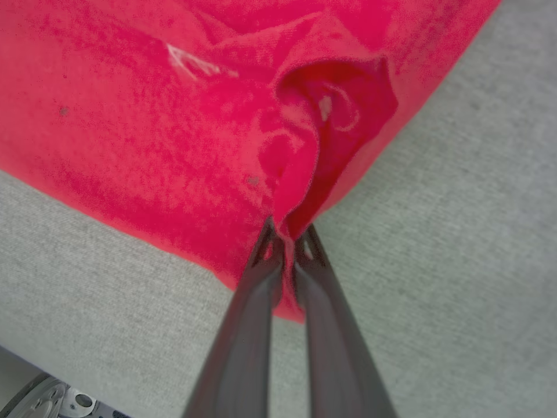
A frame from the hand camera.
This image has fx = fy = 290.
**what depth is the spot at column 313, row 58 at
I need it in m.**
0.08

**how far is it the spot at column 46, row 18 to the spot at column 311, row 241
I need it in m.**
0.12

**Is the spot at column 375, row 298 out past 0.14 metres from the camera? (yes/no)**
No

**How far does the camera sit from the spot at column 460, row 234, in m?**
0.10

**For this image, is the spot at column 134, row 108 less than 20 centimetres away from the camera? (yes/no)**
Yes

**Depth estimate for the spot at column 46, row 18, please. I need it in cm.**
9

